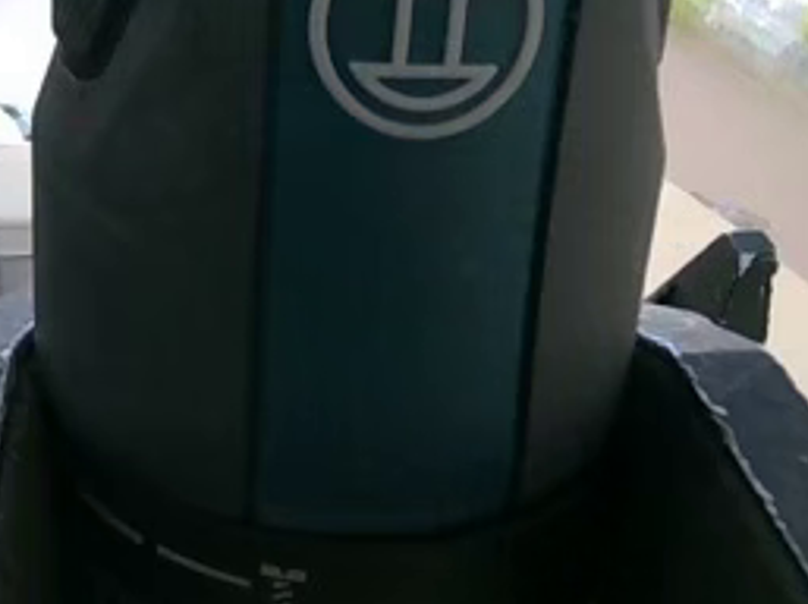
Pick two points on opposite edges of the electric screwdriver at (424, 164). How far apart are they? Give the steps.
Physical span ≈ 3.5 cm
Opposite edges: (35, 155), (658, 170)
Apparent span = √((658 - 35)² + (170 - 155)²) = 623 px
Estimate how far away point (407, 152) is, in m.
0.06
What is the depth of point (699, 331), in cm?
7.9
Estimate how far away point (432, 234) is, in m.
0.06
